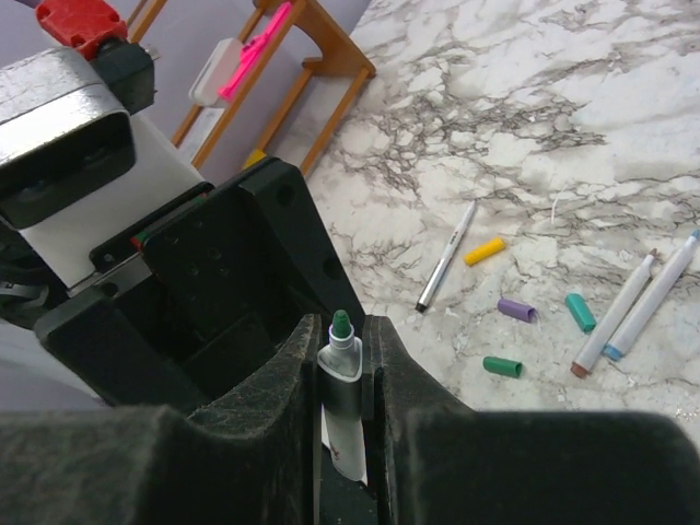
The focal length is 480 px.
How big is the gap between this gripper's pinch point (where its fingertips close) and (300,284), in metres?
0.035

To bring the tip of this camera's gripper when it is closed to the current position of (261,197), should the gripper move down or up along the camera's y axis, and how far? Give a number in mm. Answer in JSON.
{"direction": "up", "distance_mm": 42}

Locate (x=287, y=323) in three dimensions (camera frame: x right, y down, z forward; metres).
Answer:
(-0.024, 0.024, 0.187)

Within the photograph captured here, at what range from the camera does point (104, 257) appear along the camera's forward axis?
6.45 inches

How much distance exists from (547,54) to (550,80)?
43 millimetres

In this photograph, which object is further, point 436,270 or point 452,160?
point 452,160

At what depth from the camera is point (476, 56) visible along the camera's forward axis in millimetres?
592

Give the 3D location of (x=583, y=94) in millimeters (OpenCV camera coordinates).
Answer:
(231, -166, 458)

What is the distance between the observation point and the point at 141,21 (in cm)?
52.9

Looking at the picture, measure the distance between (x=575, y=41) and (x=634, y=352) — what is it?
34.6 centimetres

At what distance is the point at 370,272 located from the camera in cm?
54.5

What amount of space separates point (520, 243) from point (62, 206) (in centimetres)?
37.3

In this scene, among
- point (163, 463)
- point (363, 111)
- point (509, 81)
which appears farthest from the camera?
point (363, 111)

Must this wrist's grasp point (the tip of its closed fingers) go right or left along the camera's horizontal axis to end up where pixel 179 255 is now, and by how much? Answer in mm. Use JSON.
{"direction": "left", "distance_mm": 57}

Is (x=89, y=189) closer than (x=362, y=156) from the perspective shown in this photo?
Yes

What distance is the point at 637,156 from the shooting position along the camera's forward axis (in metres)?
0.393

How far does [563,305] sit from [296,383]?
1.126ft

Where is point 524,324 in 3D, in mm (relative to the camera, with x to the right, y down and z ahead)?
(148, 52, 394)

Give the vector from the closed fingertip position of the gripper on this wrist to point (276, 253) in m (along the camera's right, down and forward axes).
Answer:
(-0.026, -0.023, 0.026)

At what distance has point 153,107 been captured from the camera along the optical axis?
747 mm

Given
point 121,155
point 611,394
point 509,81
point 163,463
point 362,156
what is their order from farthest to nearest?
1. point 362,156
2. point 509,81
3. point 611,394
4. point 121,155
5. point 163,463

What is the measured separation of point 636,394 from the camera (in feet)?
1.040

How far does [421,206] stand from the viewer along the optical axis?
1.767 ft

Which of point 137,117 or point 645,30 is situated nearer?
point 137,117

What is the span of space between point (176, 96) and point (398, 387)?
0.788m

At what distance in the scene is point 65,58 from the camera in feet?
0.410

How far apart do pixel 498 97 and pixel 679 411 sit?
0.374m
